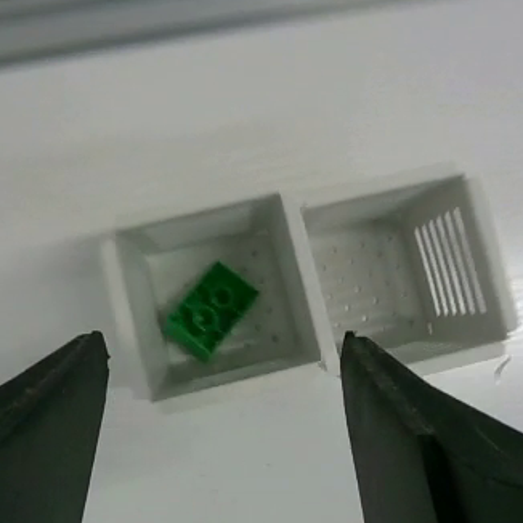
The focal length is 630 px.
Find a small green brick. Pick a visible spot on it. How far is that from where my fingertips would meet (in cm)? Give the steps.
Where the fingertips would meet: pixel (221, 350), depth: about 14.9 cm
Small green brick: pixel (220, 299), depth: about 35.7 cm
Forward = object depth - fingertip depth = 35.7 - 14.9 = 20.8 cm
Right of the fingertips: about -1.0 cm
Down from the fingertips: about -0.3 cm
Straight-line distance = sqrt(forward^2 + right^2 + down^2) = sqrt(20.8^2 + (-1.0)^2 + (-0.3)^2) = 20.8 cm
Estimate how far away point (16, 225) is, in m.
0.37
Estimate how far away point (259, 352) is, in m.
0.36
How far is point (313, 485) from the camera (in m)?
0.36
